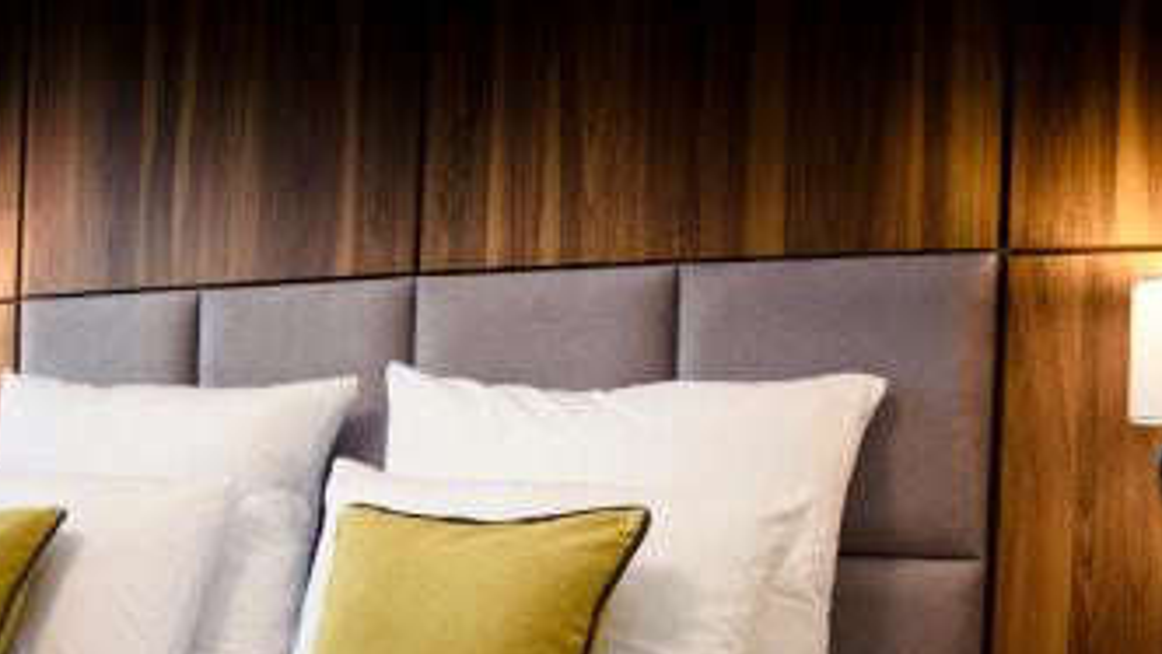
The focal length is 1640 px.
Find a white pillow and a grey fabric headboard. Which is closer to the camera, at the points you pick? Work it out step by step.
White pillow: pixel (638, 627), depth: about 208.1 cm
Grey fabric headboard: pixel (652, 344), depth: about 259.0 cm
Compare the depths: 208.1 < 259.0
Closer to the camera: white pillow
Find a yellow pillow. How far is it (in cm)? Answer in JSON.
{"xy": [460, 638], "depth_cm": 196.3}
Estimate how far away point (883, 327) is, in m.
2.43
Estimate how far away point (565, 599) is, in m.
1.96
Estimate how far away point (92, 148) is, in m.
3.18
